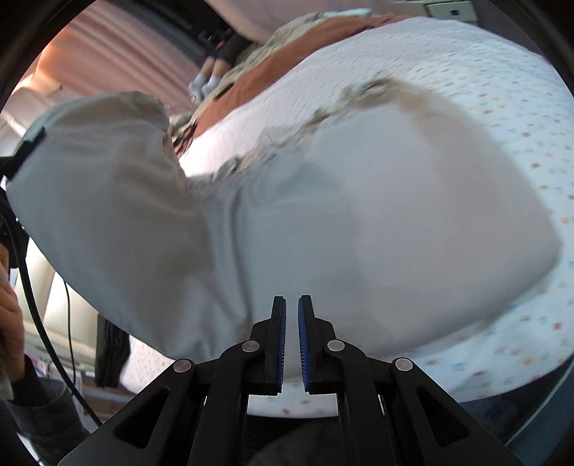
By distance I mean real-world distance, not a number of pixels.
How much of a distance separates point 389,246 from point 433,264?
0.04 meters

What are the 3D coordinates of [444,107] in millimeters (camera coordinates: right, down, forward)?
(187, -169, 178)

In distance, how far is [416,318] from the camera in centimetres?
13.8

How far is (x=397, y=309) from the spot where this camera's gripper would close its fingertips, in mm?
85

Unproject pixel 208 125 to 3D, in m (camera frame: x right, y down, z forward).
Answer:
(-0.336, -0.498, 0.767)

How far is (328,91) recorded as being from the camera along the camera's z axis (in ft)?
1.22

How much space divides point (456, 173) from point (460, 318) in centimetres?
12.7

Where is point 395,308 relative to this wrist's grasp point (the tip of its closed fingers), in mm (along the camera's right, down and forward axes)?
(80, 11, 22)

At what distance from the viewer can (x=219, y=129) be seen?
719mm

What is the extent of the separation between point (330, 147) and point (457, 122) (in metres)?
0.17

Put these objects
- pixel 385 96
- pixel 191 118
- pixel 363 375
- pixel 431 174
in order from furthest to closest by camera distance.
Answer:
pixel 191 118 → pixel 385 96 → pixel 431 174 → pixel 363 375

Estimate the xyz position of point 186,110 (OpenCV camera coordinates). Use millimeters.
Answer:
(-828, -1093, 1377)

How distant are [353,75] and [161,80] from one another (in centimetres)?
160.7

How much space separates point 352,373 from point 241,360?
0.04 metres

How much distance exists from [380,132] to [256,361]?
268mm

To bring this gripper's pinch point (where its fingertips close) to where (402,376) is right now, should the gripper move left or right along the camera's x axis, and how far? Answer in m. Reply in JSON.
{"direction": "right", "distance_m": 0.037}

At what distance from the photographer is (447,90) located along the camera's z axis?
180mm

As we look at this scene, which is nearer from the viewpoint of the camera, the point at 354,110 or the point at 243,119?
the point at 354,110

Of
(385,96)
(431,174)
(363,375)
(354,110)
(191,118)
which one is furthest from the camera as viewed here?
(191,118)

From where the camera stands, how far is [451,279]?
0.13 m

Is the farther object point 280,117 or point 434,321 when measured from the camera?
point 280,117

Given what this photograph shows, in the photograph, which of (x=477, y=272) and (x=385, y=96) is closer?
(x=477, y=272)

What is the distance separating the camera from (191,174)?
0.70m

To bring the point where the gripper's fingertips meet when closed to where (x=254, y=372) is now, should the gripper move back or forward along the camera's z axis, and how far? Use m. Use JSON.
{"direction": "back", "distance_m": 0.061}

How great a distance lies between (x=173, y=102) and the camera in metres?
1.29

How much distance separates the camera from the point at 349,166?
0.760ft

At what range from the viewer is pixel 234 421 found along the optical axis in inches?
1.70
